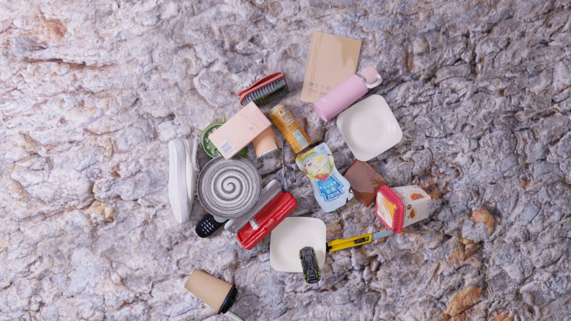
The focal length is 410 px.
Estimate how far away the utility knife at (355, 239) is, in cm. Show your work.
Edge pixels: (326, 247), (392, 231)
Real span parallel to the image plane ≈ 20.3 cm
Span in pixels = sqrt((392 - 326)^2 + (247 - 231)^2) = 68 px
Distance from the camera = focal length * real span / span in pixels = 410 * 20.3 / 68 = 122.4 cm
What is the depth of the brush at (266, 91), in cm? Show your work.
Edge pixels: (239, 102), (286, 79)
Real span parallel to the image plane ≈ 14.8 cm
Span in pixels = sqrt((286 - 239)^2 + (102 - 79)^2) = 52 px
Distance from the camera = focal length * real span / span in pixels = 410 * 14.8 / 52 = 116.7 cm
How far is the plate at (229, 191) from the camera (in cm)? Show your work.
Edge pixels: (196, 187), (262, 187)
Real span parallel to the image plane ≈ 18.0 cm
Span in pixels = 262 - 196 = 66 px
Distance from the camera = focal length * real span / span in pixels = 410 * 18.0 / 66 = 111.8 cm
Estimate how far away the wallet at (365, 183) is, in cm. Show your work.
Edge pixels: (345, 171), (375, 198)
Real span parallel to the image plane ≈ 11.9 cm
Span in pixels = sqrt((375 - 345)^2 + (198 - 171)^2) = 40 px
Distance from the camera = focal length * real span / span in pixels = 410 * 11.9 / 40 = 122.0 cm
